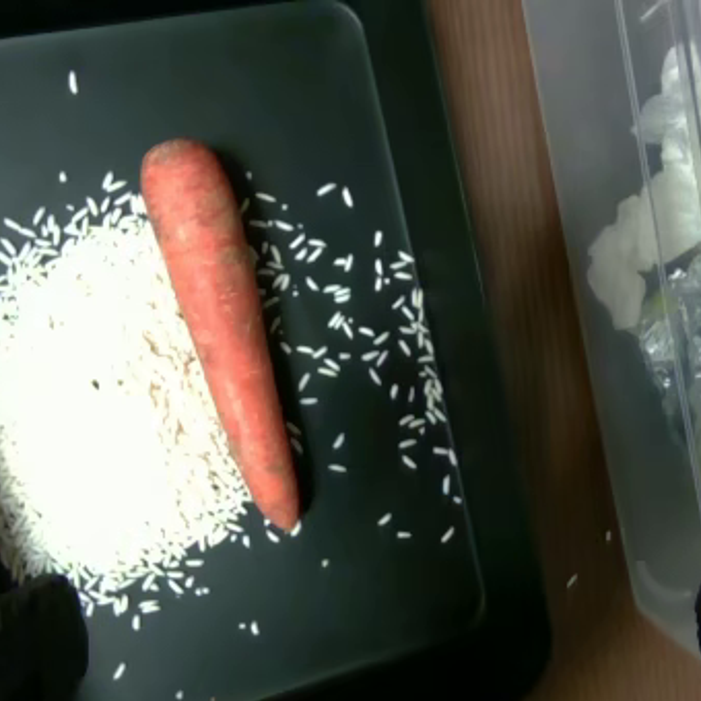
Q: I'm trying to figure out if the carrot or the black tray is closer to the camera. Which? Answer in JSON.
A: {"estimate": "carrot"}
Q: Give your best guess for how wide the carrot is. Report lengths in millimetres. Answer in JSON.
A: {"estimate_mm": 23}
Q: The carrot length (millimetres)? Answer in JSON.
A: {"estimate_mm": 137}
